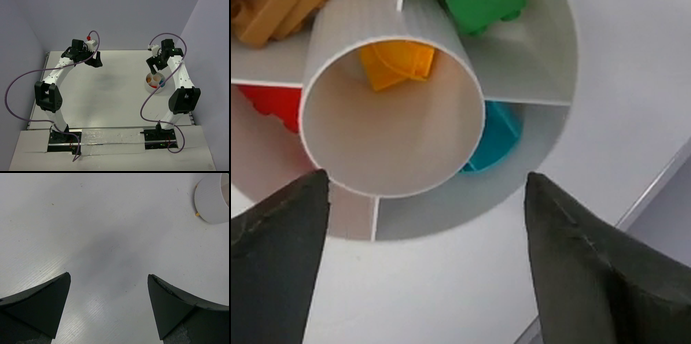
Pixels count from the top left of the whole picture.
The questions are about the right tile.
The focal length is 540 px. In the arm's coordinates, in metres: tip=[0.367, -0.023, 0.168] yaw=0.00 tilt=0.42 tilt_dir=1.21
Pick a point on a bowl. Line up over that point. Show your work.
Bowl: at (418, 213)
Where the gripper would land: (396, 44)
Offset right in the image: about 0.004 m
Offset up in the image: about -0.069 m
Image right, in the arm's axes = (cos(yaw), sin(yaw)) = (cos(0.00), sin(0.00)) = (1.000, 0.000)
Image up, in the arm's axes = (-sin(yaw), cos(yaw)) = (0.000, 1.000)
Move = offset right * image right + offset up * image up = 0.004 * (1.000, 0.000) + (-0.069) * (0.000, 1.000) = (0.004, -0.069) m
New position = tip + move = (0.367, -0.023) + (0.004, -0.069) = (0.371, -0.092) m
Distance to move = sqrt(0.004^2 + (-0.069)^2) = 0.069 m
Lined up already (within 0.02 m)? 0.069 >= 0.02, so no
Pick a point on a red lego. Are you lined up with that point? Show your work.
Red lego: at (272, 104)
Where the gripper would land: (396, 44)
Offset right in the image: about -0.056 m
Offset up in the image: about -0.018 m
Image right, in the arm's axes = (cos(yaw), sin(yaw)) = (cos(0.00), sin(0.00)) = (1.000, 0.000)
Image up, in the arm's axes = (-sin(yaw), cos(yaw)) = (0.000, 1.000)
Move = offset right * image right + offset up * image up = -0.056 * (1.000, 0.000) + (-0.018) * (0.000, 1.000) = (-0.056, -0.018) m
New position = tip + move = (0.367, -0.023) + (-0.056, -0.018) = (0.311, -0.041) m
Distance to move = sqrt((-0.056)^2 + (-0.018)^2) = 0.059 m
Lined up (within 0.02 m)? 0.059 >= 0.02, so no
